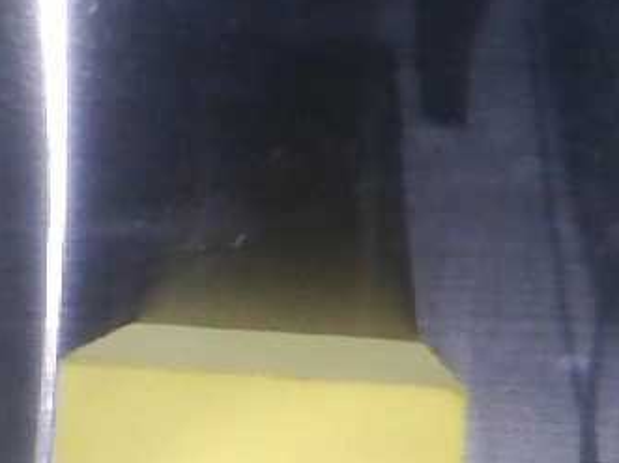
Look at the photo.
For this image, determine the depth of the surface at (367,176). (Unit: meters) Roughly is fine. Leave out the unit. 0.19
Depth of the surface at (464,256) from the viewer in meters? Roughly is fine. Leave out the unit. 0.19
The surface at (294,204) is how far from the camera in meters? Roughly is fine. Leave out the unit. 0.19
